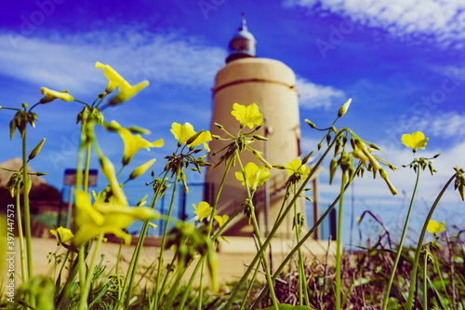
<question>How long is the yellow flower located at (106, 218) in actual size (inches)? Just the number.</question>
<answer>1.3</answer>
